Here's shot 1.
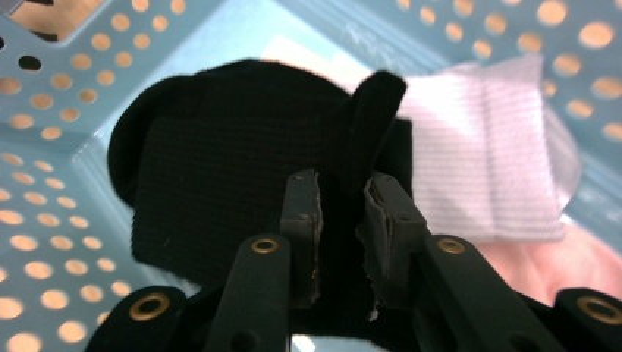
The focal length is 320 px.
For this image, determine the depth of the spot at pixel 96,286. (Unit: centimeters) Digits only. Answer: 14.0
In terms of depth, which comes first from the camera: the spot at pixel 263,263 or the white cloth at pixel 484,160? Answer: spot at pixel 263,263
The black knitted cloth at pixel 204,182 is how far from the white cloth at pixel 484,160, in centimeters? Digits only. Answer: 11.4
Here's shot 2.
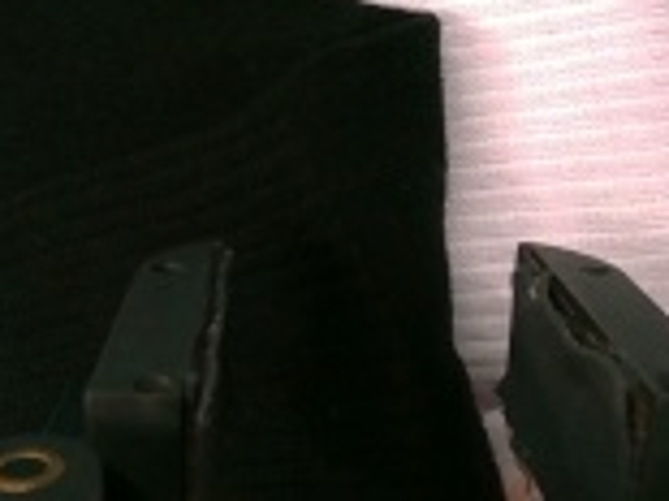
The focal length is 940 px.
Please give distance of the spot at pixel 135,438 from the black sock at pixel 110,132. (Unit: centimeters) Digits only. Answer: 7.4
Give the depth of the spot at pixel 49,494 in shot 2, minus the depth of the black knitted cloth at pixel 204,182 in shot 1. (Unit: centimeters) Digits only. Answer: -6.9
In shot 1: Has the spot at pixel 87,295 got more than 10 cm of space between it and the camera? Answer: Yes.
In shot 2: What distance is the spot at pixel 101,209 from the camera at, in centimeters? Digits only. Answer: 12.2
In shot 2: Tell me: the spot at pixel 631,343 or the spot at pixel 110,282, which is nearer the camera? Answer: spot at pixel 631,343
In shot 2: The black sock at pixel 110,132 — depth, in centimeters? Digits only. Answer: 13.5
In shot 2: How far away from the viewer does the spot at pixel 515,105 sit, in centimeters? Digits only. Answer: 12.6
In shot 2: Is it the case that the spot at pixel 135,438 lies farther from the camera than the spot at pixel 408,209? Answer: No.
